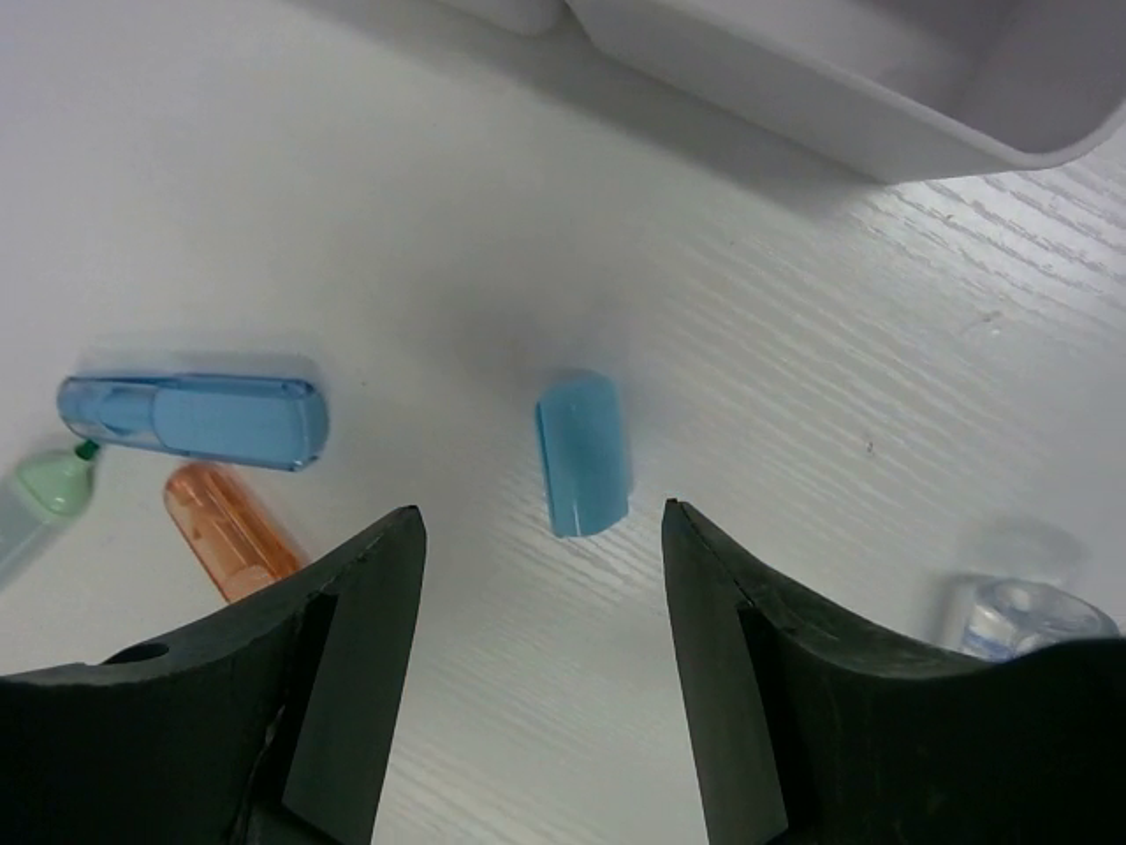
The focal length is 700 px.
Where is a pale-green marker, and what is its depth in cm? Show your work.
Position in the image: (48, 492)
Edges: (11, 474), (63, 529)
Size in the image = √((63 - 11)² + (529 - 474)²) = 76 px
Real size ≈ 2.3 cm
Depth = focal length × real size / size in the image = 700 × 2.3 / 76 = 21.2 cm
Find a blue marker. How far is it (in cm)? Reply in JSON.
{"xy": [252, 421], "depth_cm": 19.9}
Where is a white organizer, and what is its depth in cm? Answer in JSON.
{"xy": [1023, 106], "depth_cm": 12.6}
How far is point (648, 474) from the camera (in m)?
0.199
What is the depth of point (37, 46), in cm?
19.2
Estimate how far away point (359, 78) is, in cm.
18.1
